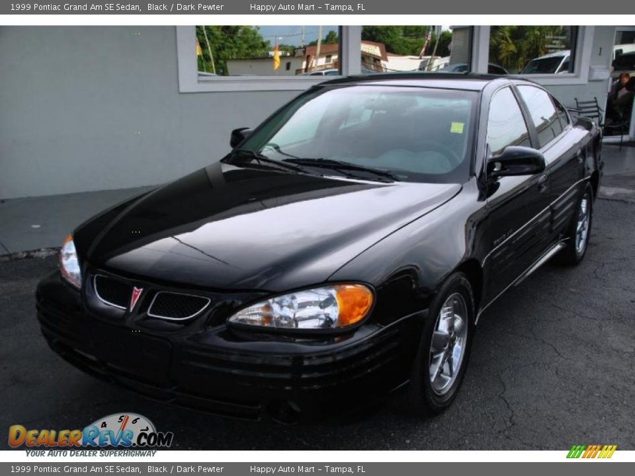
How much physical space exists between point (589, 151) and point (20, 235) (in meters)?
5.10

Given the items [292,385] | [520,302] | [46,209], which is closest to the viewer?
[292,385]

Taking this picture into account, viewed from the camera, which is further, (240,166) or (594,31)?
(594,31)

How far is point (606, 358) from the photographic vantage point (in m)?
3.73

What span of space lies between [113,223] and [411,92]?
1967 mm

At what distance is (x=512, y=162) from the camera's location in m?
3.50

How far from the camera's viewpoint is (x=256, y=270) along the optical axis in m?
2.54

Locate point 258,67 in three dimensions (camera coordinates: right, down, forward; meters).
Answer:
(-0.78, -2.24, 8.41)

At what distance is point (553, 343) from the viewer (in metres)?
3.95

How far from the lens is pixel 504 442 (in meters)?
2.90

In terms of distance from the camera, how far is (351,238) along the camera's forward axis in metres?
2.75

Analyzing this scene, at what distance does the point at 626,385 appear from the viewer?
341 cm

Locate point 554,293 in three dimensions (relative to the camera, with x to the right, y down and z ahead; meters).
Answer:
(1.78, 0.41, 4.81)

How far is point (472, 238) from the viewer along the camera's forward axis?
10.5 feet

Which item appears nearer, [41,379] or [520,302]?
[41,379]

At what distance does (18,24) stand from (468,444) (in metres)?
6.42

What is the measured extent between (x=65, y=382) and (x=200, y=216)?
123 cm

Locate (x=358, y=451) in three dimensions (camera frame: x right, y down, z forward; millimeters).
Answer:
(182, 940, 2816)

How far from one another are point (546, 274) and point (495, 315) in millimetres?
1082

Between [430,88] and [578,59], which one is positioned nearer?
[430,88]

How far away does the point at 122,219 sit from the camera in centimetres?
315

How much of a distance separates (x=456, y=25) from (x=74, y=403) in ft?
28.9

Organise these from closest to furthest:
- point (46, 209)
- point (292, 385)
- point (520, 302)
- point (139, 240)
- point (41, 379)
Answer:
point (292, 385)
point (139, 240)
point (41, 379)
point (520, 302)
point (46, 209)
